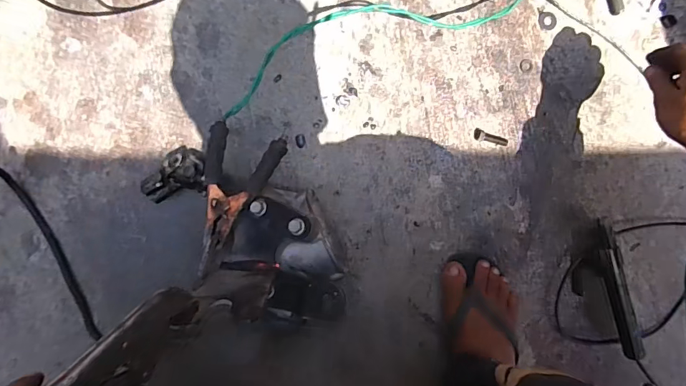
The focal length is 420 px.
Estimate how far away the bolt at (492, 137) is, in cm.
60.2
